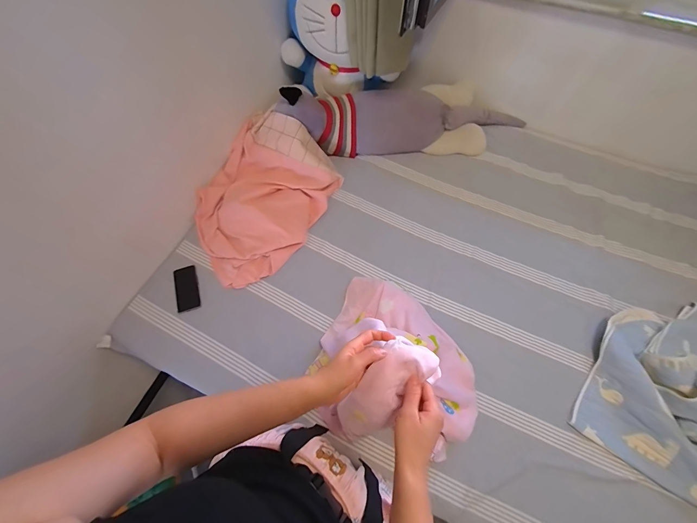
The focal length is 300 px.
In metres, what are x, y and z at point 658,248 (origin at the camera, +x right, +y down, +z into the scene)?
(1.117, -0.048, 1.093)

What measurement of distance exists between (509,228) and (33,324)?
4.945 feet

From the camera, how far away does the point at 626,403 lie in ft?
2.751

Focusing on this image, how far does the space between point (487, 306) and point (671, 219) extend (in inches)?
27.75

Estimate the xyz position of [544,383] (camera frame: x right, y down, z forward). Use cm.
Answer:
(63.8, 39.6, 98.7)

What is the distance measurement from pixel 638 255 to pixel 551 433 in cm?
70.0

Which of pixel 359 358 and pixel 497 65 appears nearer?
pixel 359 358

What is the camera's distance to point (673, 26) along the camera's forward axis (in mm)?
925

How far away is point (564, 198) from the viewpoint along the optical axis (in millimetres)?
1155

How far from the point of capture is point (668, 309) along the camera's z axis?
96.1cm

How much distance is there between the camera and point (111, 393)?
3.301 feet

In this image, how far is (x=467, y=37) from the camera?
115.1 centimetres

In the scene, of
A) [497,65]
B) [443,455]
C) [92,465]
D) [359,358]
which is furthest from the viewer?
[497,65]

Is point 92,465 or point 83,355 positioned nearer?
point 92,465

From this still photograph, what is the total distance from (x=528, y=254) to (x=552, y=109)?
61.5 centimetres

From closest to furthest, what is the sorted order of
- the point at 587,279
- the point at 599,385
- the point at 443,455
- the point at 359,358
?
the point at 359,358 → the point at 443,455 → the point at 599,385 → the point at 587,279

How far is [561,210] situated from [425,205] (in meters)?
0.502

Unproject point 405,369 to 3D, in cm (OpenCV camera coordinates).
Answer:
(8.1, 15.3, 42.8)

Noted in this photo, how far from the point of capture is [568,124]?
123.5 centimetres

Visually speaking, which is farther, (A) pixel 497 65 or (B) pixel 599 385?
(A) pixel 497 65

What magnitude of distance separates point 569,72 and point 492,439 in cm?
131.0

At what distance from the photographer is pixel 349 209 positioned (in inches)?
45.37

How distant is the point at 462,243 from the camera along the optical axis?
3.638 feet
